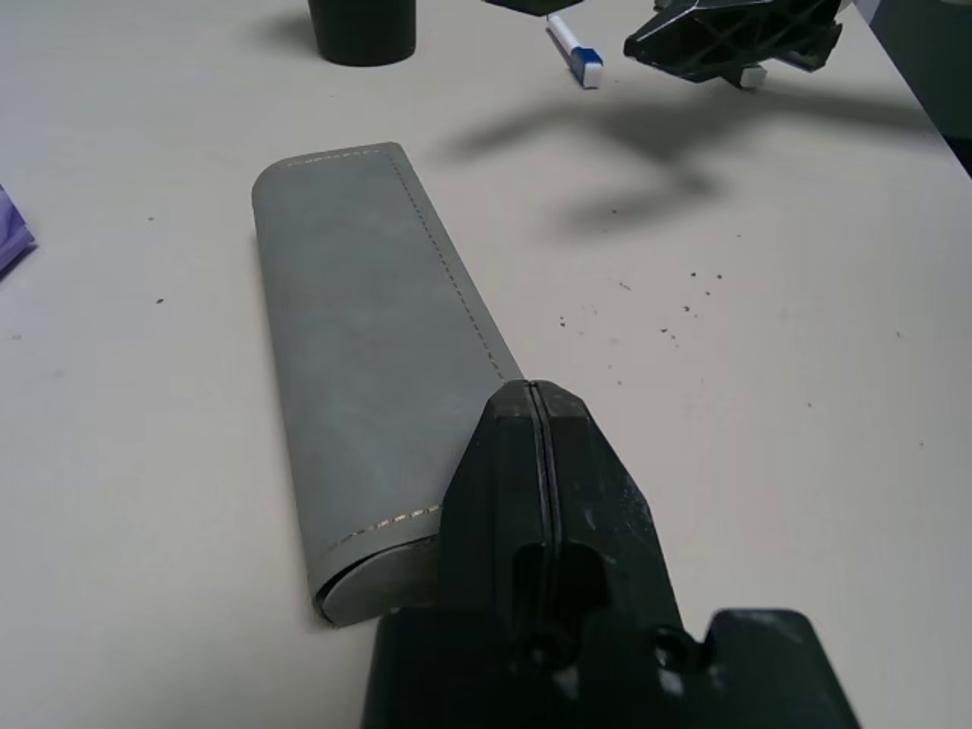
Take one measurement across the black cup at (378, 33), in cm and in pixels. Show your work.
Physical size ≈ 6.3 cm
Edges: (315, 33), (415, 33)
Size in pixels = 415 - 315 = 100 px
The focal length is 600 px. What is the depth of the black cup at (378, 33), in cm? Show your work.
Distance from the camera = focal length * physical size / size in pixels = 600 * 6.3 / 100 = 37.8 cm
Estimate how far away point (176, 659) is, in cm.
12.3
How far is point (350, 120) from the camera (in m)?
0.320
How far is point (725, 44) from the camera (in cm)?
24.0
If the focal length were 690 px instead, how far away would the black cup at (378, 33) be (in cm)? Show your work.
Distance from the camera = focal length * physical size / size in pixels = 690 * 6.3 / 100 = 43.5 cm
